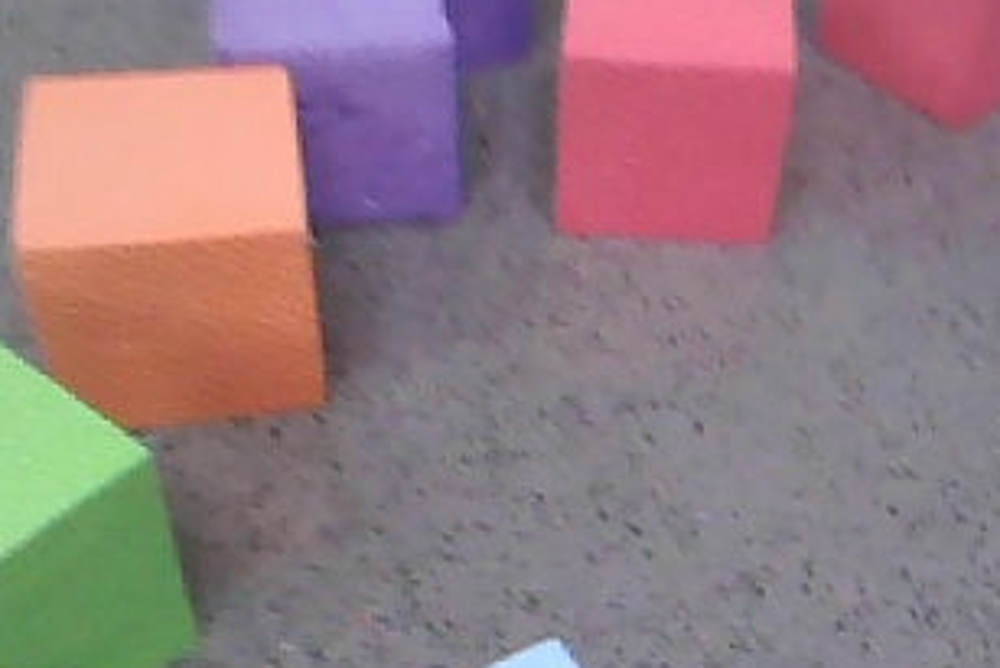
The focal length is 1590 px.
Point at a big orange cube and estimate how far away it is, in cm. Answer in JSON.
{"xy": [164, 246], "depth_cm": 34.0}
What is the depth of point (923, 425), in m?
0.40
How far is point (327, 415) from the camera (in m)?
0.39
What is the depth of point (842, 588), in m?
0.37
